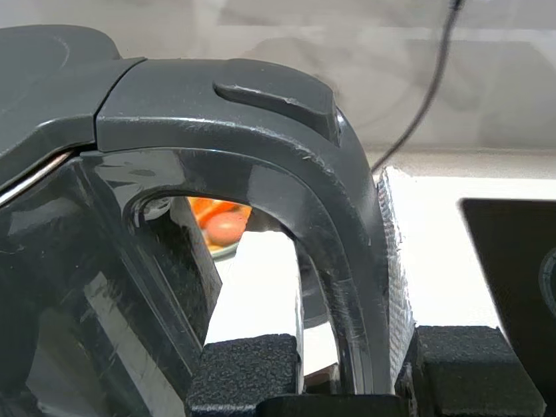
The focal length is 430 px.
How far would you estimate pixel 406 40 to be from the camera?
1.752 ft

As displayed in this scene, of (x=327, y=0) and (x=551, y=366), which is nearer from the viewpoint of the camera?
(x=551, y=366)

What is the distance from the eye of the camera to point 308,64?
56.4 cm

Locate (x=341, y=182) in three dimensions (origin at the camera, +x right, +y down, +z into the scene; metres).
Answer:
(0.013, -0.005, 0.086)

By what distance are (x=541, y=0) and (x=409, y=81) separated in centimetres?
17.4

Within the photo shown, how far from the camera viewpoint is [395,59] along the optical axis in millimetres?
552

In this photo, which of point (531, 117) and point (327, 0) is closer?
point (327, 0)

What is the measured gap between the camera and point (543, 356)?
0.440 meters

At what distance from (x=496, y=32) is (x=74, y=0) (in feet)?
1.675

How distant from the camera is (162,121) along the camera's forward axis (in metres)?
0.084

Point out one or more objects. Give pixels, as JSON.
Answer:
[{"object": "glossy black kettle", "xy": [5, 265]}]

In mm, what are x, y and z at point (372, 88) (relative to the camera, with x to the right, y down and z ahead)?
(128, -163, 582)

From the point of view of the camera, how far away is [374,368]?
11.2 cm

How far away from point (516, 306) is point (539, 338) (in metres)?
0.044

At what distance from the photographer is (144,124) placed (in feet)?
0.278

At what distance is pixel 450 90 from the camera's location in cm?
57.5

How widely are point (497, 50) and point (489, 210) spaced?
217 millimetres
